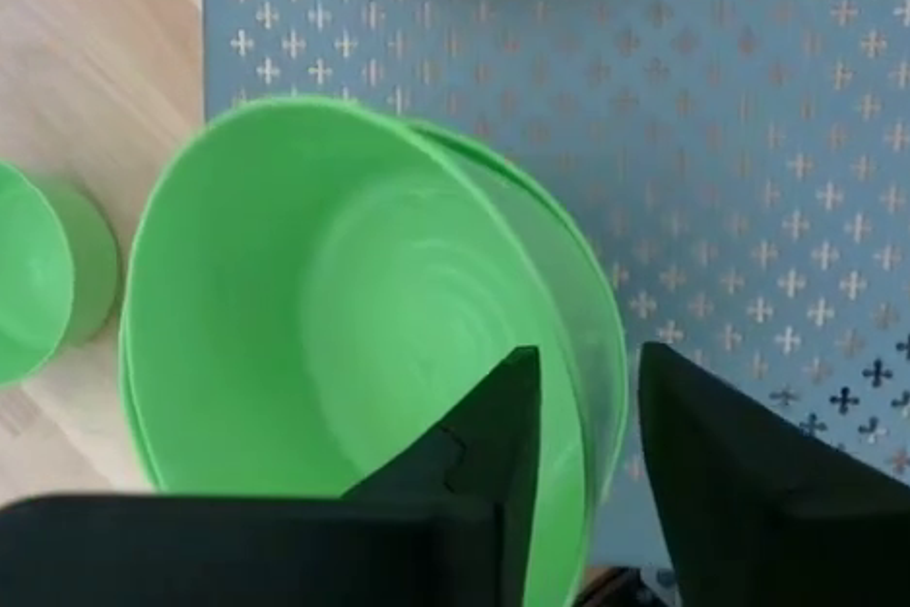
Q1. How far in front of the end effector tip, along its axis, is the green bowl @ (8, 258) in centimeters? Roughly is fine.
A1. 24cm

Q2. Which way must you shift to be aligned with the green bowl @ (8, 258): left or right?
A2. left

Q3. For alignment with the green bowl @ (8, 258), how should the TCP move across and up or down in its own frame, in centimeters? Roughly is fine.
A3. left: 31cm, down: 7cm

